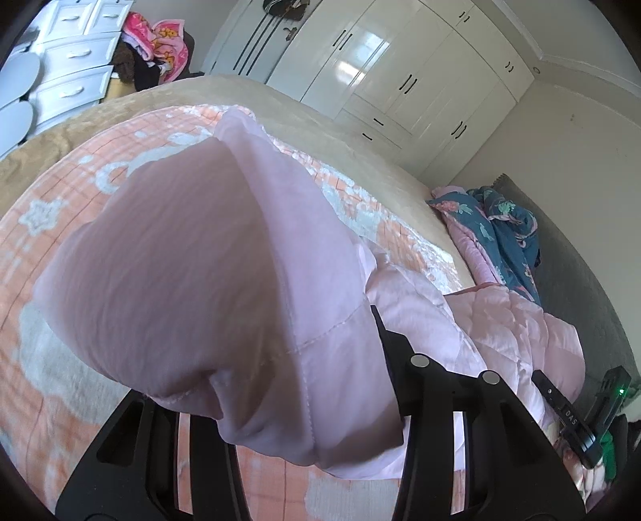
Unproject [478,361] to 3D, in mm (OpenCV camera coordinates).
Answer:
(98, 66, 120)

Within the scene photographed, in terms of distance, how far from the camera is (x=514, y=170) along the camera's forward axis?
71.40 inches

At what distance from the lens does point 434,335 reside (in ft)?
0.37

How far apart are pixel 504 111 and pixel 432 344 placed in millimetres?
3323

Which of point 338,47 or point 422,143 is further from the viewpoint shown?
point 422,143

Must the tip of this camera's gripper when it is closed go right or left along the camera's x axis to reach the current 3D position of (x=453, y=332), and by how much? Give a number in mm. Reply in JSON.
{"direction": "right", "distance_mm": 76}

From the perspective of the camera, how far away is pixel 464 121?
2.14 m

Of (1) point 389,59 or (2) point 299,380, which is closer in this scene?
(2) point 299,380

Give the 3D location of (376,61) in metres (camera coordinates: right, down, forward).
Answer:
(0.546, -1.891, 1.810)

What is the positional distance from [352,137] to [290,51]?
1.40 metres

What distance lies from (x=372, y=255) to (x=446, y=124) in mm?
2866

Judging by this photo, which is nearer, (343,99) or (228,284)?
(228,284)

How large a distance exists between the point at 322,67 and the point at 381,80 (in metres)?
0.59

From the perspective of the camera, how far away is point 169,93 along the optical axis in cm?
50.2

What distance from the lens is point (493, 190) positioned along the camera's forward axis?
4.059ft

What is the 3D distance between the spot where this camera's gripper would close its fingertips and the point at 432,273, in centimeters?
57.9

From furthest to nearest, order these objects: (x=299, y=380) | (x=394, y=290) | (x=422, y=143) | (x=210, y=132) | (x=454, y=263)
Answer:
(x=422, y=143) → (x=454, y=263) → (x=210, y=132) → (x=394, y=290) → (x=299, y=380)

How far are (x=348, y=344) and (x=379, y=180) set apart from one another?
1.00m

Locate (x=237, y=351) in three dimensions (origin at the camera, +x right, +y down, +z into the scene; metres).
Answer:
(-0.023, 0.027, 0.062)

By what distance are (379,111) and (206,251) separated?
8.728ft

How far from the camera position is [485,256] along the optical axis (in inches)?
35.33

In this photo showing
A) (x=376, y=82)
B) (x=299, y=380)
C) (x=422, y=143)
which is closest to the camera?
(x=299, y=380)

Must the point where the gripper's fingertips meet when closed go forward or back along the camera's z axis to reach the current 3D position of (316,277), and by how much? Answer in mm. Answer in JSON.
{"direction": "back", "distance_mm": 54}

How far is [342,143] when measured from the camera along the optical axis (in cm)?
108.9

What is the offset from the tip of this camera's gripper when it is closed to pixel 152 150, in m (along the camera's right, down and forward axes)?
(-0.284, -0.213, 0.190)

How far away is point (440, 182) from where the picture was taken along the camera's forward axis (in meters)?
2.69

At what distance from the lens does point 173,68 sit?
1183 millimetres
